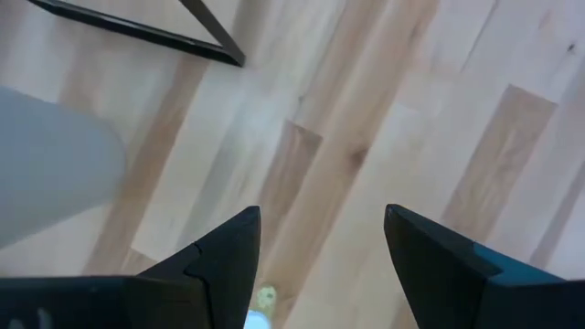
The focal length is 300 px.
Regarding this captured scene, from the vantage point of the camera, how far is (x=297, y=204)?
0.937ft

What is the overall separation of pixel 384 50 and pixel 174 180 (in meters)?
0.238

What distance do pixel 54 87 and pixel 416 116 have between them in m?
0.360

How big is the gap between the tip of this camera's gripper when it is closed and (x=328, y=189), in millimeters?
175

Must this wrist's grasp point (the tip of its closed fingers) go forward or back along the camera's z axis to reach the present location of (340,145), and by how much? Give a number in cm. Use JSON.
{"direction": "forward", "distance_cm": 17.1}

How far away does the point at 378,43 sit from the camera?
0.273 m

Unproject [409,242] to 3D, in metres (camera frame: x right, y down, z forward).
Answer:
(0.033, 0.022, 0.086)

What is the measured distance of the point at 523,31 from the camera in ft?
0.864

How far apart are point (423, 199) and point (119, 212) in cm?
30.1

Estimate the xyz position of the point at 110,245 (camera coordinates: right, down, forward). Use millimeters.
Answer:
(-191, 80, 302)

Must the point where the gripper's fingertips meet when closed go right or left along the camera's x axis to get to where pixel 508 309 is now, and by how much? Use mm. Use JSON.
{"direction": "right", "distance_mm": 28}

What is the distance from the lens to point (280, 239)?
11.36 inches

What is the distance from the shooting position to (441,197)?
0.902 feet

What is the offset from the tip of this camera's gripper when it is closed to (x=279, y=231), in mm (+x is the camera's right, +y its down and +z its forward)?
(-26, 43, 179)

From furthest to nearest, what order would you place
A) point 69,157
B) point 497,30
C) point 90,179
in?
point 497,30, point 90,179, point 69,157

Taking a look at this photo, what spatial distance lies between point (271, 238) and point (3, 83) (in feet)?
1.045

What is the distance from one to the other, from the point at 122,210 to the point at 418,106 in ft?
1.012

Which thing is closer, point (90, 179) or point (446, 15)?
point (90, 179)

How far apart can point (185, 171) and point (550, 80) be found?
350 millimetres

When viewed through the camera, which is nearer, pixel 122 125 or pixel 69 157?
pixel 69 157

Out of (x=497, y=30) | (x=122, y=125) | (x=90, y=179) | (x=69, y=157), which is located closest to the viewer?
(x=69, y=157)

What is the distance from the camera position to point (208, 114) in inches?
11.35

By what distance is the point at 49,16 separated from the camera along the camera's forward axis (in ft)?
0.967

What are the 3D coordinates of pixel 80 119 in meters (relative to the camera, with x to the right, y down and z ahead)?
(-0.186, -0.042, 0.254)

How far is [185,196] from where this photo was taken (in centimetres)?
29.4

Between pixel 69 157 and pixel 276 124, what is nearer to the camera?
pixel 69 157

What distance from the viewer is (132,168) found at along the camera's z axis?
297mm
